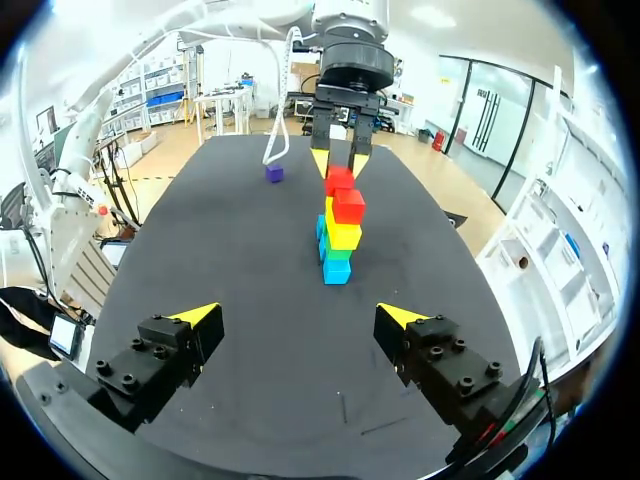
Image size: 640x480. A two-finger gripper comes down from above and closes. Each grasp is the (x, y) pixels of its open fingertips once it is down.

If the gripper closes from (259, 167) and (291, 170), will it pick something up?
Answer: No

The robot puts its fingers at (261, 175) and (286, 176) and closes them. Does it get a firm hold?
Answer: Yes

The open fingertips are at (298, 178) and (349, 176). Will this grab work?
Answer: No

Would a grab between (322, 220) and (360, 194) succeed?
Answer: Yes

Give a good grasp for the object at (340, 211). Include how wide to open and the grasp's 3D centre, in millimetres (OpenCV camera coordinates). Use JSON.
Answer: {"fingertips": [[313, 207], [370, 202]], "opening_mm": 78, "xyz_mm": [45, -34, 250]}

